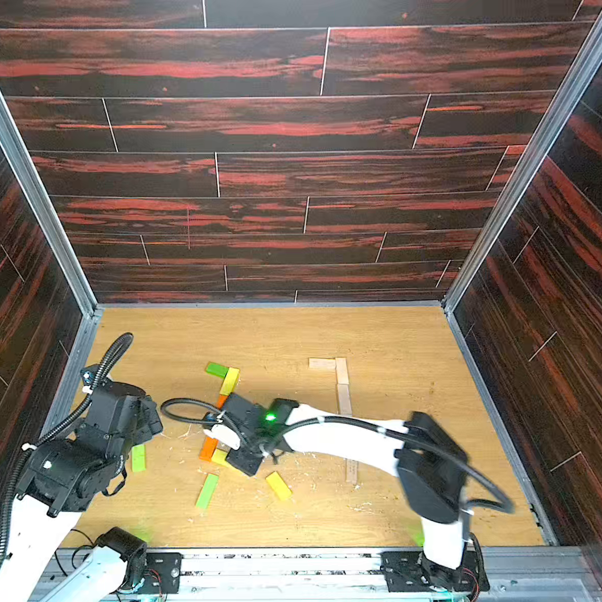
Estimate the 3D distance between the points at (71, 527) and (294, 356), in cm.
75.3
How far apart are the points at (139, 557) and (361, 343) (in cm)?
79.7
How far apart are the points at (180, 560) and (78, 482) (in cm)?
44.5
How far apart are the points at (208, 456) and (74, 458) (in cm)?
48.8
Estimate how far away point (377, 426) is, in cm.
51.0
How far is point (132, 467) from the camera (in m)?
0.874
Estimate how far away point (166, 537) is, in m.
0.800
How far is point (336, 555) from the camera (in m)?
0.778
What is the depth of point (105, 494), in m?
0.540
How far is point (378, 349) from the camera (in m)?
1.104
